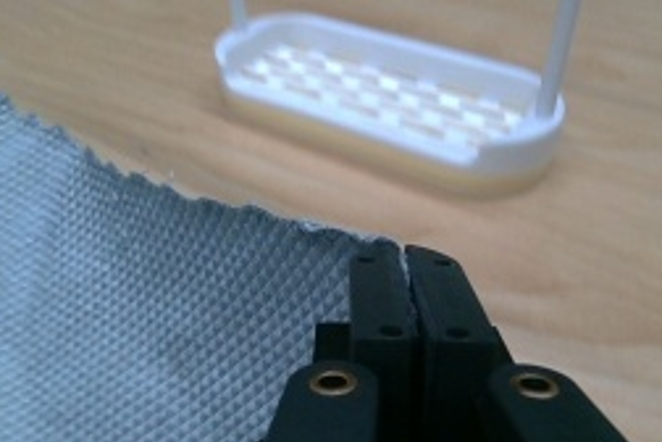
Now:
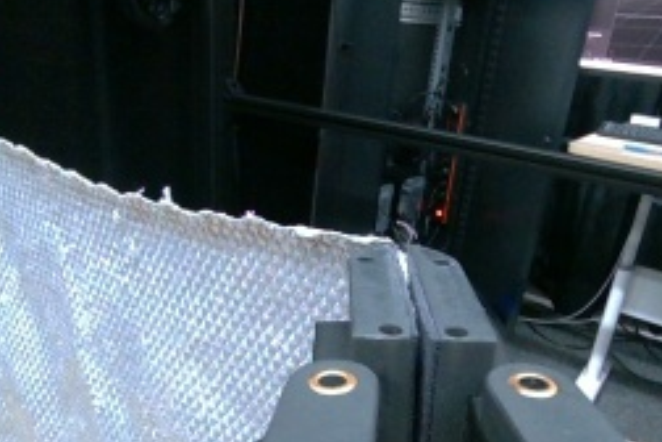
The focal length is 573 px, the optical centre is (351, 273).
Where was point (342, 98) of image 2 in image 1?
out of view
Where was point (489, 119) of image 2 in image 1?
out of view
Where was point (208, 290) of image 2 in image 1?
moved
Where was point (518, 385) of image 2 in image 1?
on the gripper
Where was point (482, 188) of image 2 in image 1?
out of view
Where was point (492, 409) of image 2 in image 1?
on the gripper
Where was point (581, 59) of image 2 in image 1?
out of view
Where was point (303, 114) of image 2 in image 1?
out of view
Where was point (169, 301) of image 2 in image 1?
moved
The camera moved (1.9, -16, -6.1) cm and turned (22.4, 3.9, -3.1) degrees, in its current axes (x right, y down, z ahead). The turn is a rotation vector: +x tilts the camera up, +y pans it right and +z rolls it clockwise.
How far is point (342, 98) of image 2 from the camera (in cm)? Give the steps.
Same point in image 1: out of view, so can't triangulate
Depth ≈ 149.0 cm
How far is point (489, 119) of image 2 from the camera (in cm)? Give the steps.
Same point in image 1: out of view, so can't triangulate
Depth ≈ 189.6 cm
